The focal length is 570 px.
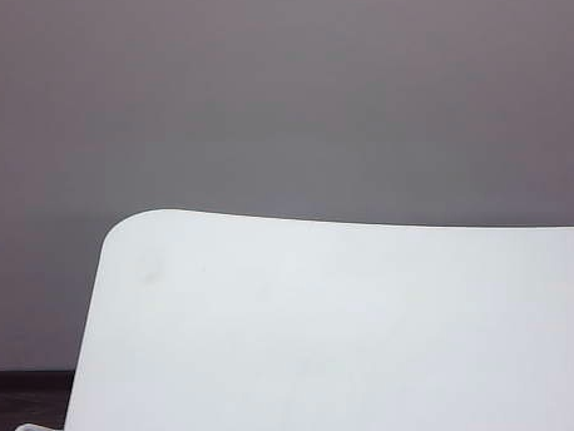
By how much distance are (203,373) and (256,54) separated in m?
0.501

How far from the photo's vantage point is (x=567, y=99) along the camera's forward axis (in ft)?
2.692

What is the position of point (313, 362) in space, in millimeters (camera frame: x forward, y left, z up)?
(368, -18, -96)

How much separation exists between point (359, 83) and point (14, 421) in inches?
37.11

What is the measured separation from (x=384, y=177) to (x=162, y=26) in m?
0.387

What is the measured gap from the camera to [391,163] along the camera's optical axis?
86.7 centimetres

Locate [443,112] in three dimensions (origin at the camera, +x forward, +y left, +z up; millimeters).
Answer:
(819, -224, 148)

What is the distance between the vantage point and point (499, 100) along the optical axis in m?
0.813

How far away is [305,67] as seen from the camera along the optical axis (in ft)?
2.505

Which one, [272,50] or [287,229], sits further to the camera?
[272,50]

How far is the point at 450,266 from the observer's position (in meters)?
0.460

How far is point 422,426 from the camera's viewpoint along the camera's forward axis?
1.100 ft

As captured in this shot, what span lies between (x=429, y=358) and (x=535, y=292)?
123 millimetres

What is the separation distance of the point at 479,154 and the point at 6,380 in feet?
3.279

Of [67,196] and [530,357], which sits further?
[67,196]

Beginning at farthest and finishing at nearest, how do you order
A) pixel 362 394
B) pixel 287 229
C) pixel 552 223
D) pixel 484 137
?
pixel 552 223 → pixel 484 137 → pixel 287 229 → pixel 362 394

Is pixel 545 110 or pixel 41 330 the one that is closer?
pixel 545 110

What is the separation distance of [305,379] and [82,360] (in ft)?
0.458

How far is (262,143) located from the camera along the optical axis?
0.831 meters

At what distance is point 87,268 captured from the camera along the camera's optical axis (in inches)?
37.91

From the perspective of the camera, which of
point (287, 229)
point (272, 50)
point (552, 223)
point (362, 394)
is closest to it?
point (362, 394)

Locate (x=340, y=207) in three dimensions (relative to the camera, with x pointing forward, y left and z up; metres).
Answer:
(0.914, -0.086, 0.013)

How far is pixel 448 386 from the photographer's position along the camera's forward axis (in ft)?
1.184
